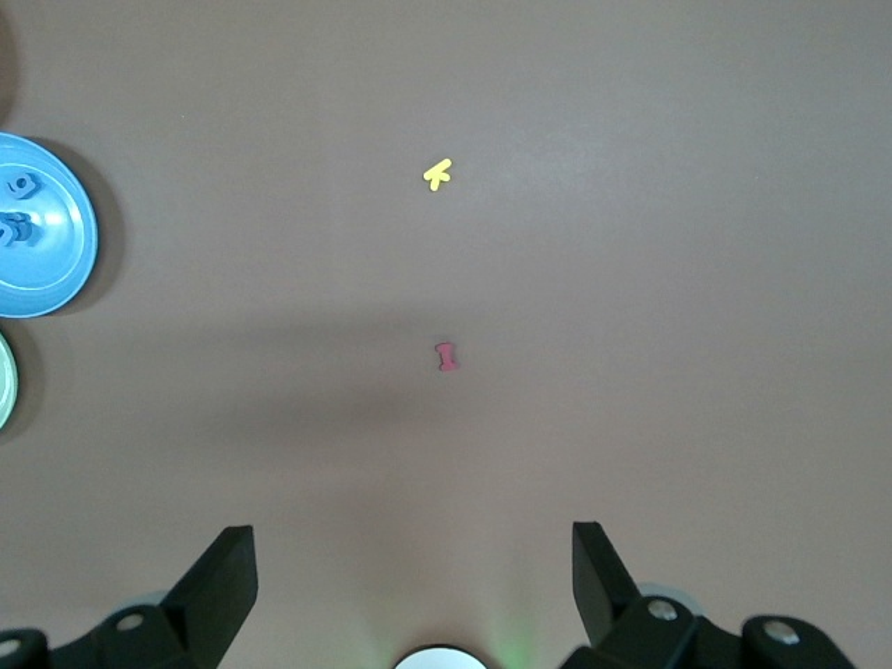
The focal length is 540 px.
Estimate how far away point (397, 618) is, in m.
0.699
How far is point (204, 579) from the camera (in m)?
0.120
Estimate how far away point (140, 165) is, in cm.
59.1
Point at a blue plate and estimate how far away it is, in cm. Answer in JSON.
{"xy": [48, 219], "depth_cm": 59.9}
